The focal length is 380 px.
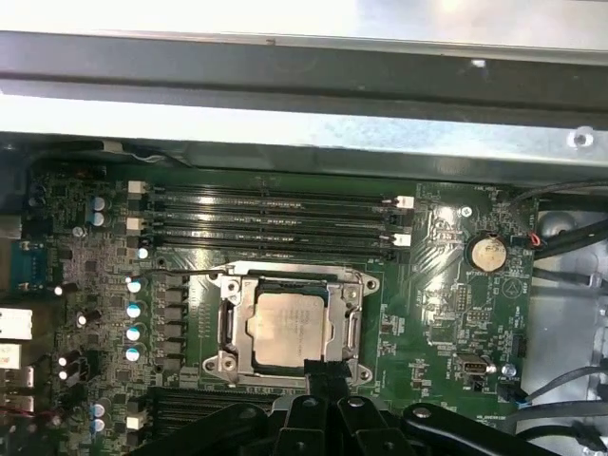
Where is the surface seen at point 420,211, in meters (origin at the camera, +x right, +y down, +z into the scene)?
(0.069, -0.013, 0.223)

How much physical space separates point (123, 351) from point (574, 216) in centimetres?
29.7

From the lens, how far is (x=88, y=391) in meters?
0.232

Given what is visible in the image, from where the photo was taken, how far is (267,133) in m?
0.073

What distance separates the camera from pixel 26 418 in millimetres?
222

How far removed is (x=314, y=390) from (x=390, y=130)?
9.1cm

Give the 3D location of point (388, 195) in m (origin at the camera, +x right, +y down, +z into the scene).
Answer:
(0.050, -0.022, 0.221)

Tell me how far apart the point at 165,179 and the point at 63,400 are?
0.476ft

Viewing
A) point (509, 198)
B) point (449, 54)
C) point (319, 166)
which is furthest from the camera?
point (509, 198)

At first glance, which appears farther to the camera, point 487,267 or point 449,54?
point 487,267

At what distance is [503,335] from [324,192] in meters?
0.141

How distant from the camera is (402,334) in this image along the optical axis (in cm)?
22.9

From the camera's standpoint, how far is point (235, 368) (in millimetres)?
227

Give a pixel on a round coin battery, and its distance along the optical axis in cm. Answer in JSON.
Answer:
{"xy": [486, 253], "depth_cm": 21.9}

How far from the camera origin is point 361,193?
222mm

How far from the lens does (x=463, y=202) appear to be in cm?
22.3

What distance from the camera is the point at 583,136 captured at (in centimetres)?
7.3

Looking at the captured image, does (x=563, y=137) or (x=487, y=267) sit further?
(x=487, y=267)
